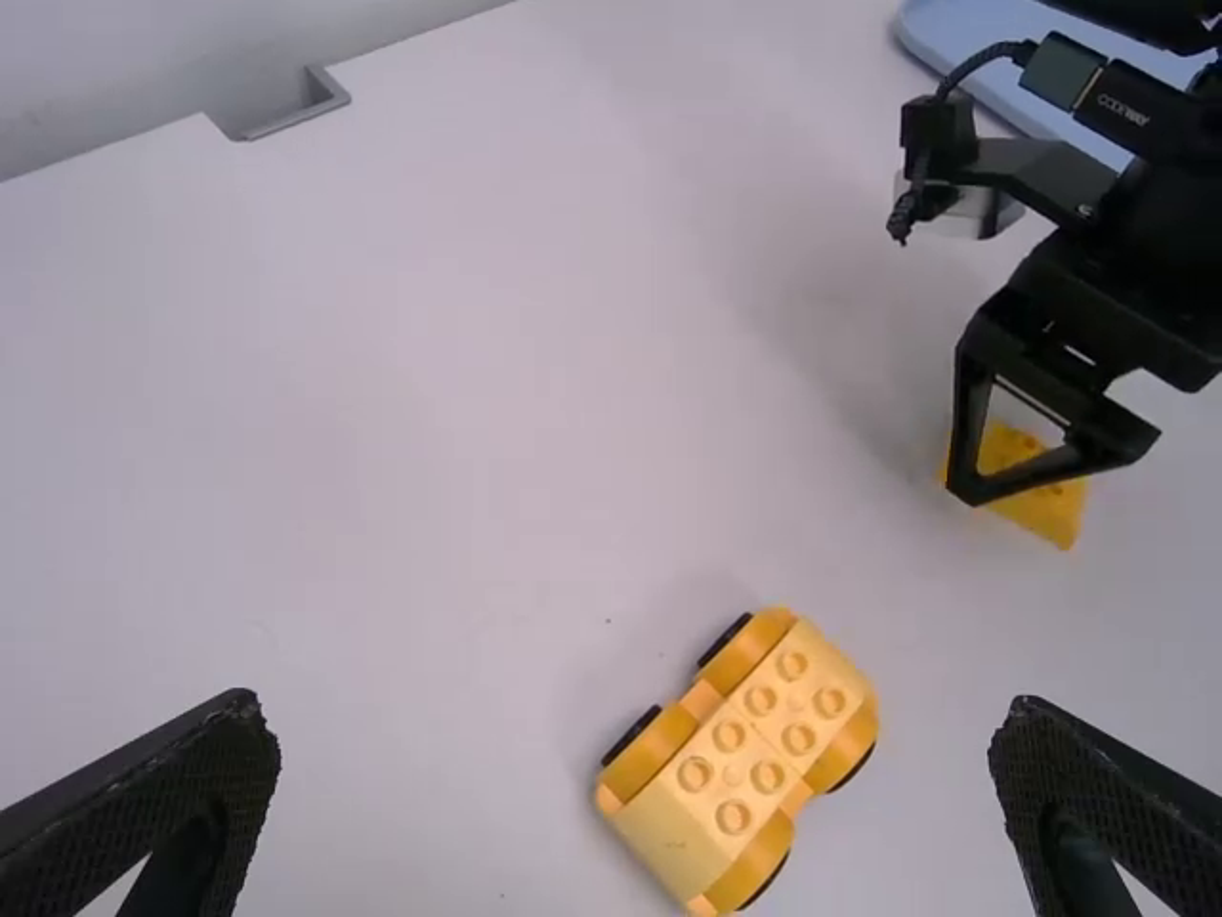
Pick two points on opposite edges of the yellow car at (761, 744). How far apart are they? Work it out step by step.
Real span: about 8.9 cm
Edges: (644, 862), (846, 660)
Span in pixels = sqrt((846 - 644)^2 + (862 - 660)^2) = 286 px
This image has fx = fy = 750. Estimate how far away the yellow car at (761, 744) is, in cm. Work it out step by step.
Depth = focal length * real span / span in pixels = 750 * 8.9 / 286 = 23.3 cm
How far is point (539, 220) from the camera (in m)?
0.366
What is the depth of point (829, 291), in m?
0.376
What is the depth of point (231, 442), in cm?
28.5
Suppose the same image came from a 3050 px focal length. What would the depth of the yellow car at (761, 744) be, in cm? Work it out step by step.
Depth = focal length * real span / span in pixels = 3050 * 8.9 / 286 = 94.9 cm
